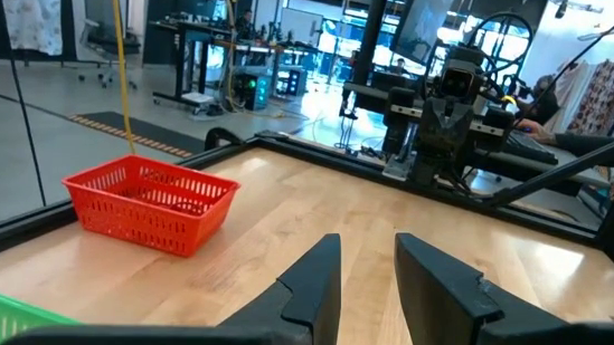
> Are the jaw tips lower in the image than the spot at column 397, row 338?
no
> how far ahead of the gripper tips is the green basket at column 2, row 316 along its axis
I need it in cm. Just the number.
7.4
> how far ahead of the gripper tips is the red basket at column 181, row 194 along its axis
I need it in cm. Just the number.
33.0
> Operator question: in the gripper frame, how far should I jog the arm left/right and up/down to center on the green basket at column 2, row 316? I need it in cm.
left 20.2, down 8.3
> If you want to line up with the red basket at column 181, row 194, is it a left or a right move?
left
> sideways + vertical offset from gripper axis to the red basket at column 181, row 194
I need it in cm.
left 20.2, down 10.3
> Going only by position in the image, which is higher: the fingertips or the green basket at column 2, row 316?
the fingertips
